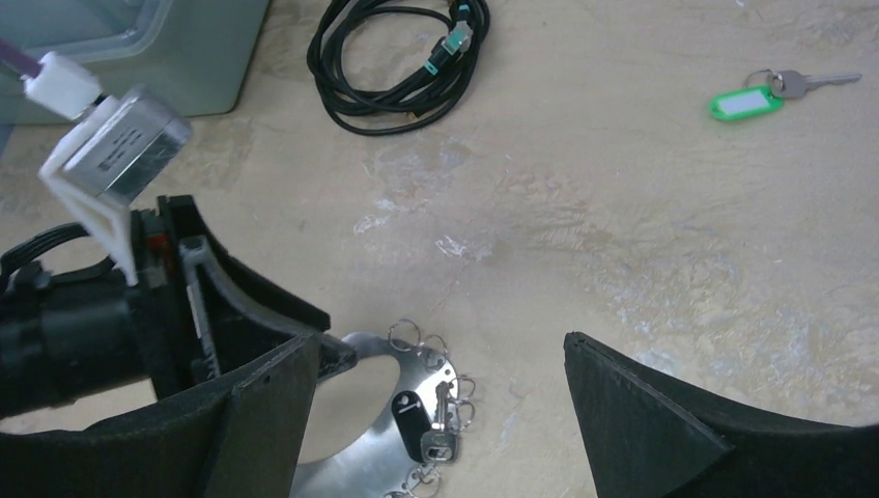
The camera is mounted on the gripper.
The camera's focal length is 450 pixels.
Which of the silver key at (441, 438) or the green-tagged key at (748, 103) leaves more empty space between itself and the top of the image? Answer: the silver key
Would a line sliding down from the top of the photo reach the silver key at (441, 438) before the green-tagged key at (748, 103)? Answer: no
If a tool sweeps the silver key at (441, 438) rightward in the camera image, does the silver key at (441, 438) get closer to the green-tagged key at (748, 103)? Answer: yes
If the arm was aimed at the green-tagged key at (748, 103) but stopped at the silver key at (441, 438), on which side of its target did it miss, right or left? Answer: left
